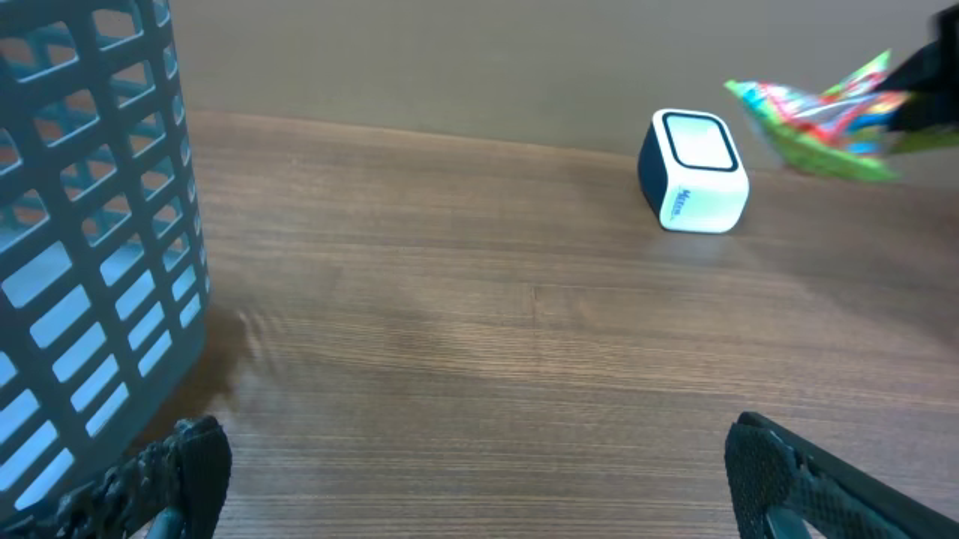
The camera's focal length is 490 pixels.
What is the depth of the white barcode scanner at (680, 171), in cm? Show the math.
Physical size: about 10.6 cm
Endpoints: (639, 171), (743, 171)
Apparent size = 743 - 639 = 104 px
Distance from the camera = focal length * physical size / apparent size = 490 * 10.6 / 104 = 49.9 cm
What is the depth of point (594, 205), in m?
0.530
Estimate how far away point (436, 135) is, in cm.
61.7
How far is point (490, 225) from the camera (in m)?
0.480
